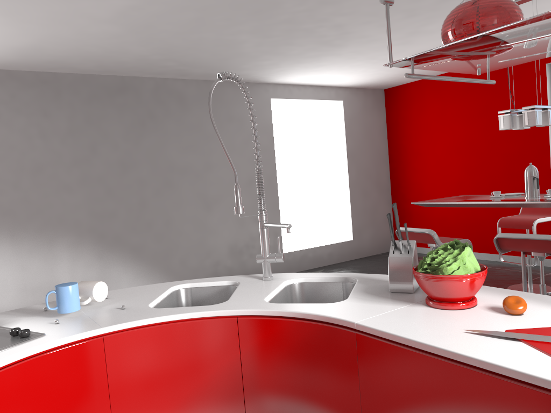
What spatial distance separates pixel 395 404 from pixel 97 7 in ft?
10.4

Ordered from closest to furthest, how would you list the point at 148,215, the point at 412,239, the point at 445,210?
1. the point at 412,239
2. the point at 148,215
3. the point at 445,210

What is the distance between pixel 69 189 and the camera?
196 inches

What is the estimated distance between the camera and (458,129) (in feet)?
21.6

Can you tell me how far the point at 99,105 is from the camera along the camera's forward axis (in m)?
5.16

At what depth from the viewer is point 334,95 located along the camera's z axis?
7.04 m

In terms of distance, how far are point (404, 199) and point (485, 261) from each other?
160 cm

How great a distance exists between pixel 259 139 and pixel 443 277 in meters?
5.03

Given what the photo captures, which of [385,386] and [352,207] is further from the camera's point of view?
[352,207]

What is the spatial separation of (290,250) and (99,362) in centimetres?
520

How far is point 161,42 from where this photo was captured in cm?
419

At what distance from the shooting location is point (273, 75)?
5889 mm

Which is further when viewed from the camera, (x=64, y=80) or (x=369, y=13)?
(x=64, y=80)

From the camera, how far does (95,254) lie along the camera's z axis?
514 cm

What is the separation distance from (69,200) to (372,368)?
4382 mm

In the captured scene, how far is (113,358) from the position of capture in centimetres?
161

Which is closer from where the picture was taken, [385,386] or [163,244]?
[385,386]

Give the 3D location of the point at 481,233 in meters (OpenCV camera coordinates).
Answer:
(2.79, 0.36, 6.46)

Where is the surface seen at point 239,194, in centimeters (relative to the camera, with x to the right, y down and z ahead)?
(-16, -5, 205)

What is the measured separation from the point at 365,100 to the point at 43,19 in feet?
16.5

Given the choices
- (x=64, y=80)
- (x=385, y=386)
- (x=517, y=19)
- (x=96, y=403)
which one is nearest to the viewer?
(x=517, y=19)

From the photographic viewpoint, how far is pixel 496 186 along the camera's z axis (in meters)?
6.21

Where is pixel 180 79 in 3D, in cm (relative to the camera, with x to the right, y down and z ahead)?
(-113, -151, 568)
